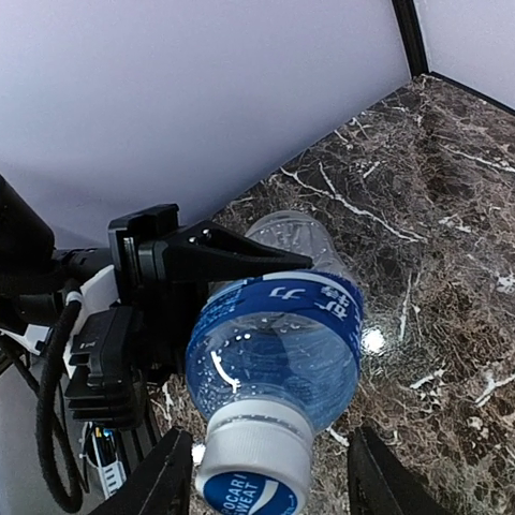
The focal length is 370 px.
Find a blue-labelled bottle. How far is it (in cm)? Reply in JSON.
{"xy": [274, 348], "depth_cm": 11.9}
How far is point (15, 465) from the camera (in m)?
0.507
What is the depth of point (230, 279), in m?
0.183
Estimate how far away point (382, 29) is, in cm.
57.7
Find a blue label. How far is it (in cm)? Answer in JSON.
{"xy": [231, 493], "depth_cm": 8.0}
